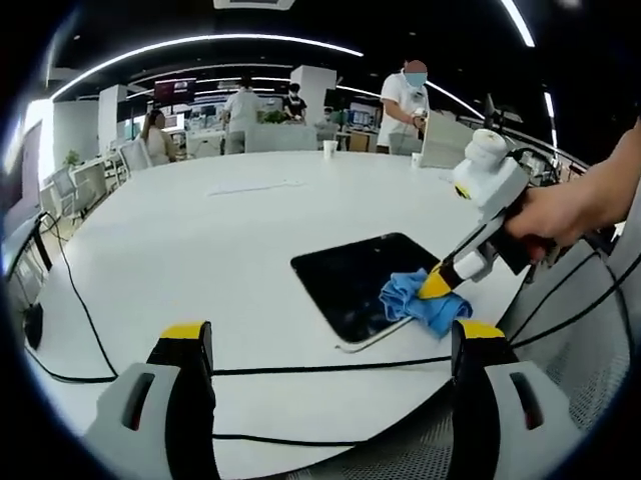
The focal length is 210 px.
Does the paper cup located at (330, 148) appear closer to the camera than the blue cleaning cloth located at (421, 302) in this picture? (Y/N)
N

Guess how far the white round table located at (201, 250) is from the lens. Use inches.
I'd say 12.1 in.

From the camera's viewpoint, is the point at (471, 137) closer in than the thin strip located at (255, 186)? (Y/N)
N

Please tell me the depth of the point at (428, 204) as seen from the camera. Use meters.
Close to 0.599 m.

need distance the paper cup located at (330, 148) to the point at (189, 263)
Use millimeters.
Roughly 914 mm in a straight line.

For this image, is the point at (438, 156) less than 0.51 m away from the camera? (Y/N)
N

